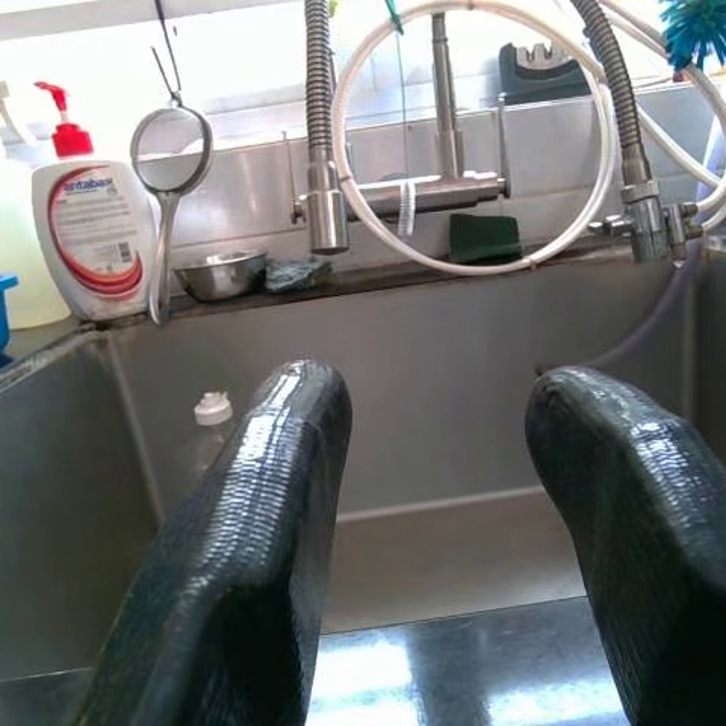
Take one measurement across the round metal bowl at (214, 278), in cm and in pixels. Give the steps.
Real size ~ 7.1 cm
Opposite edges: (181, 285), (264, 268)
Size in the image = sqrt((264 - 181)**2 + (285 - 268)**2) = 85 px
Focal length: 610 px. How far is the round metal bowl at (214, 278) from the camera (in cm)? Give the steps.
Distance from the camera = focal length * real size / size in the image = 610 * 7.1 / 85 = 51.0 cm
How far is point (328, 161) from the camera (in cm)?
34.4
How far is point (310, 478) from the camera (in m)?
0.069
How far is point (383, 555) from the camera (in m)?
0.529
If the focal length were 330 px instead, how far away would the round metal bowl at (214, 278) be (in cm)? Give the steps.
Distance from the camera = focal length * real size / size in the image = 330 * 7.1 / 85 = 27.6 cm
